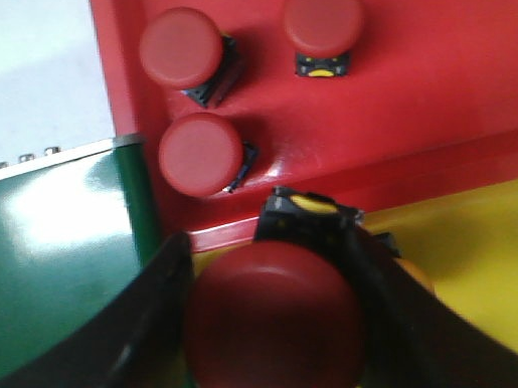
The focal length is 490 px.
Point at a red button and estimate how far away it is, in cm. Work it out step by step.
Location: (323, 11)
Edge pixels: (284, 16), (364, 16)
Span in pixels = 364 - 284 = 80 px
Physical span ≈ 3.6 cm
Distance = focal length * physical span / span in pixels = 490 * 3.6 / 80 = 22.1 cm
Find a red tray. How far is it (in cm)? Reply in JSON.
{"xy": [464, 93], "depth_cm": 28.6}
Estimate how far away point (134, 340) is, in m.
0.072
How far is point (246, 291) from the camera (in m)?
0.093
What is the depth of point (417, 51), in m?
0.291
